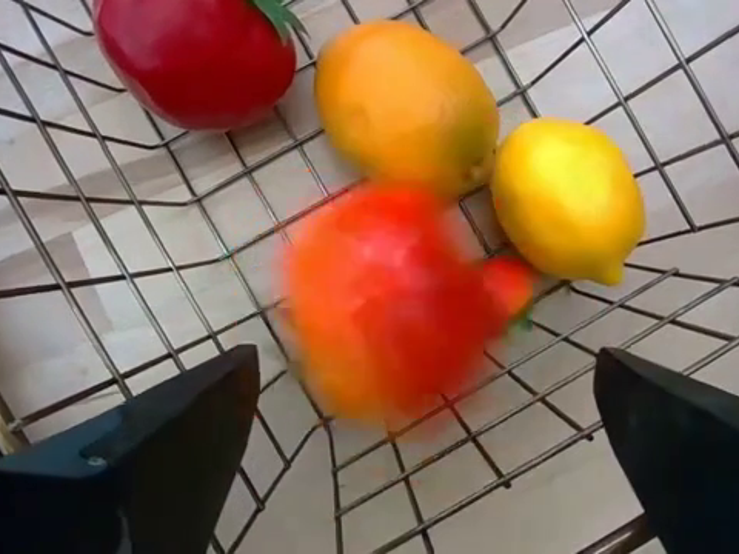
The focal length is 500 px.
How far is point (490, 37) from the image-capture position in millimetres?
227

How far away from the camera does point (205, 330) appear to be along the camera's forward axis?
0.728 feet

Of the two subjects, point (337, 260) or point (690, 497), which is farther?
point (337, 260)

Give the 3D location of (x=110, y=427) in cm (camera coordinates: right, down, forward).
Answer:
(-3.7, 2.1, 7.0)

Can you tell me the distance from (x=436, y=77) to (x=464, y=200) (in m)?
0.066

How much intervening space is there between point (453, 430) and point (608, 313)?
9.1 cm

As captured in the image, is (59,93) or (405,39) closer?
(405,39)

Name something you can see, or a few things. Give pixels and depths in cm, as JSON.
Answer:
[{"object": "yellow lemon", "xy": [568, 200], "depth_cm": 17.7}, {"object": "blurred red-orange fruit", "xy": [391, 300], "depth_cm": 15.5}, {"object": "red tomato", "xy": [200, 56], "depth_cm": 16.4}]

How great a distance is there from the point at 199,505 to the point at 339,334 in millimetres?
79

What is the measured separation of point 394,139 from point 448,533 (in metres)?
0.177

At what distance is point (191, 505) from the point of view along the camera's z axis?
0.080 meters

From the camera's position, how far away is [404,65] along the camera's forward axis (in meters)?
0.171

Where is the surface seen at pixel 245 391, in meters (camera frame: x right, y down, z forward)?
(-0.025, 0.023, 0.100)

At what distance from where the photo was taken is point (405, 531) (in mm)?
228

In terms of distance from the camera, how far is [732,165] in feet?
0.766

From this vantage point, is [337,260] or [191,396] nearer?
[191,396]

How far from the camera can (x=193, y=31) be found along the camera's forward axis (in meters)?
0.160

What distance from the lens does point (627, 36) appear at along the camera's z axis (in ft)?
0.756
